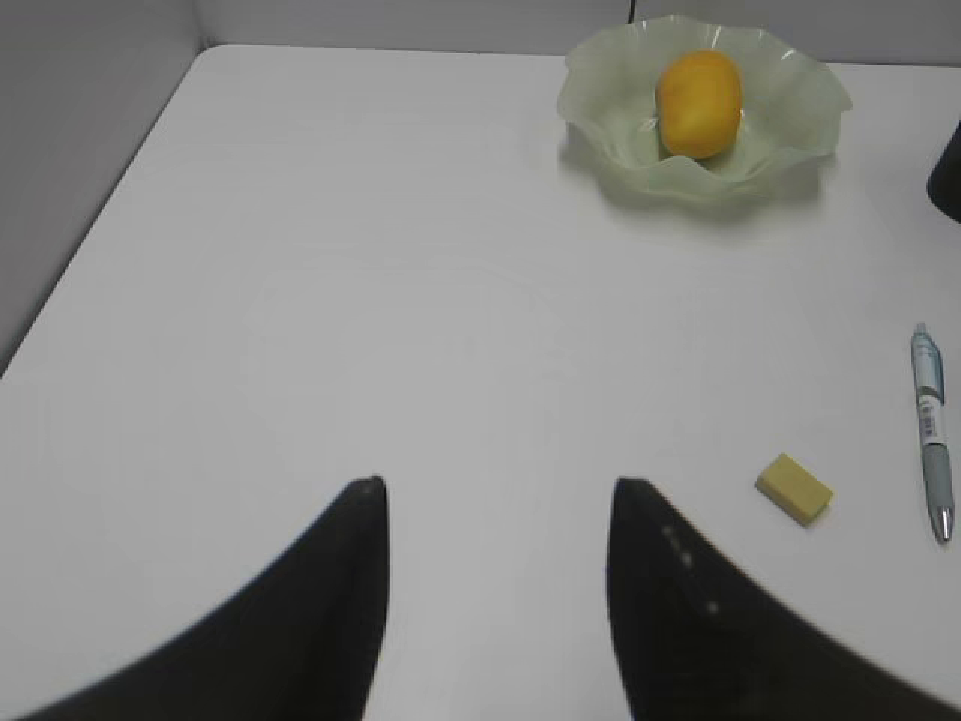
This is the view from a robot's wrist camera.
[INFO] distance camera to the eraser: 384 millimeters
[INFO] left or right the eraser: right
